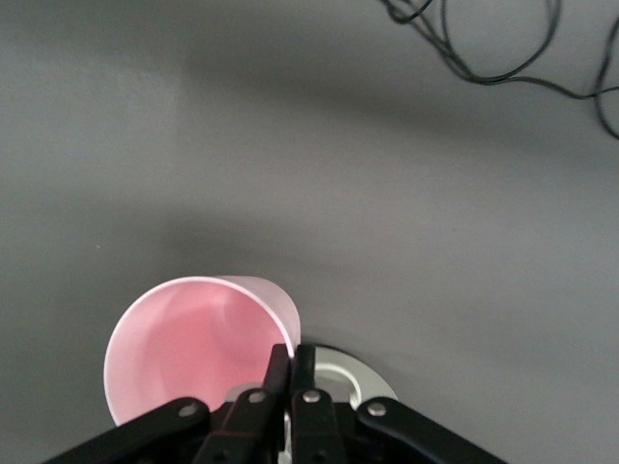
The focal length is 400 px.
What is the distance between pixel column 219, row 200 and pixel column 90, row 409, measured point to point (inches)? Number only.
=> 12.9
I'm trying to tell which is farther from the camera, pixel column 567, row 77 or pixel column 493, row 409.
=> pixel column 493, row 409
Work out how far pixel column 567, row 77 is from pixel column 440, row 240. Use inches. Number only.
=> 8.9
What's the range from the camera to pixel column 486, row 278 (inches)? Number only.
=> 18.4
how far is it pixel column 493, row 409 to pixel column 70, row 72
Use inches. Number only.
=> 25.5
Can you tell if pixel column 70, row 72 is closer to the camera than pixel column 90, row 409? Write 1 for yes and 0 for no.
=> 1
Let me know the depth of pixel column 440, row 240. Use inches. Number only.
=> 18.2
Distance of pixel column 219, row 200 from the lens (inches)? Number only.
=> 18.0
